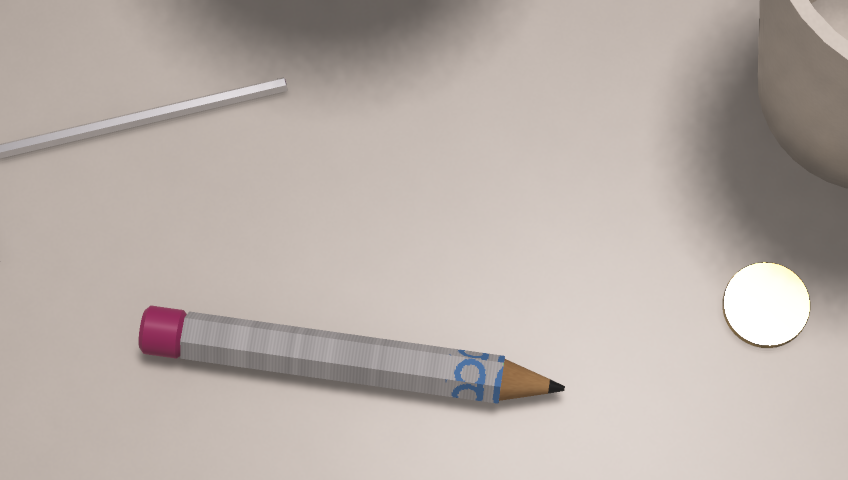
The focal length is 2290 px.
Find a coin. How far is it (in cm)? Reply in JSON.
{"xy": [766, 305], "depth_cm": 49.6}
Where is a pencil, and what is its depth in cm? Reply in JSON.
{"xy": [337, 356], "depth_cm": 48.5}
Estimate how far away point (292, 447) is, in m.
0.490
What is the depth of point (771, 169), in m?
0.507
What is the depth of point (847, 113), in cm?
44.8
